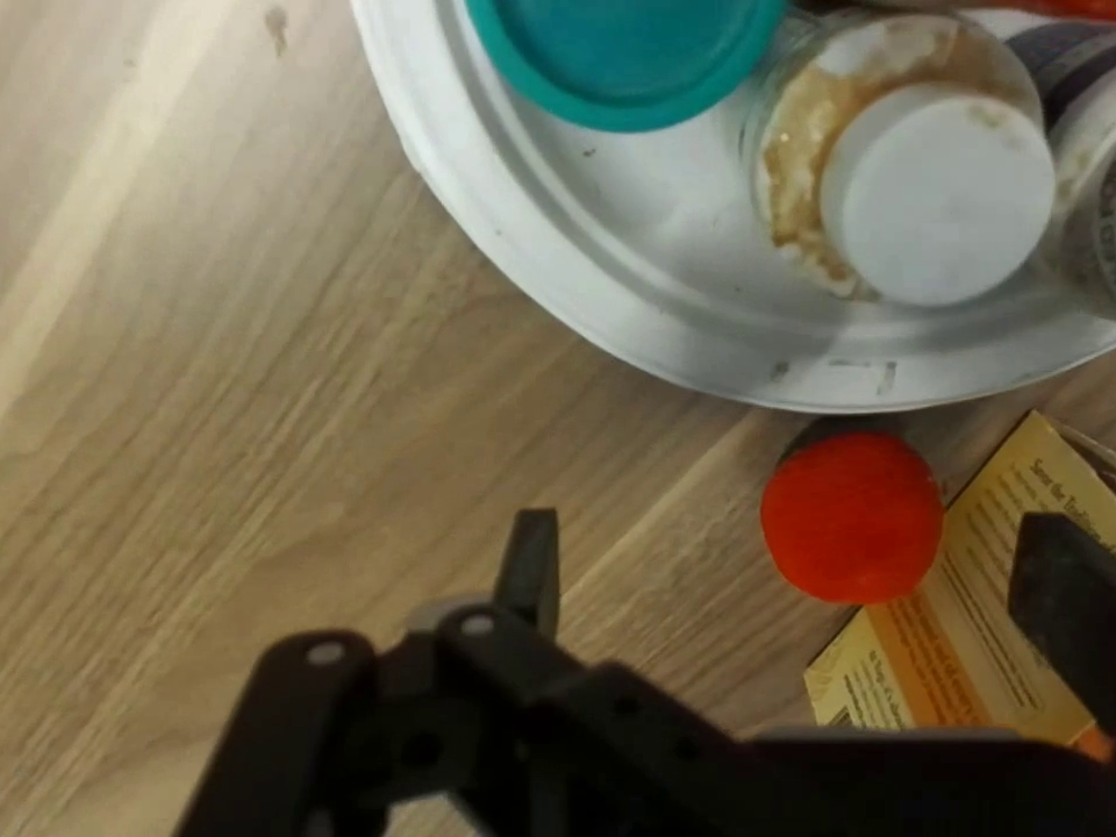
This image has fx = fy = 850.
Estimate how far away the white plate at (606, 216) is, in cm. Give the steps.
Actual size: about 15.1 cm
Edges: (376, 77), (977, 395)
Size in pixels = sqrt((977 - 376)^2 + (395 - 77)^2) = 680 px
Depth = focal length * actual size / size in pixels = 850 * 15.1 / 680 = 18.9 cm
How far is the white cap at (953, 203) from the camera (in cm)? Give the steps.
Actual size: about 2.8 cm
Edges: (850, 124), (1024, 258)
Size in pixels = sqrt((1024 - 850)^2 + (258 - 124)^2) = 220 px
Depth = focal length * actual size / size in pixels = 850 * 2.8 / 220 = 10.8 cm
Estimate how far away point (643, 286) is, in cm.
19.5
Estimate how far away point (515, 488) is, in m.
0.240
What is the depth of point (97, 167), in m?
0.195
